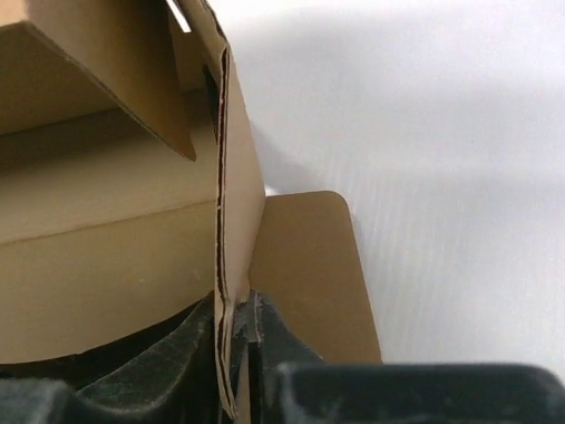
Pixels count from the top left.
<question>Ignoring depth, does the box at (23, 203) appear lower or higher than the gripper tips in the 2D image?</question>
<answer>Higher.</answer>
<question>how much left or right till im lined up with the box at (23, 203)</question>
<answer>Left 11.8 centimetres.</answer>
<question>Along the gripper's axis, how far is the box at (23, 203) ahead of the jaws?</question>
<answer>~9.9 centimetres.</answer>
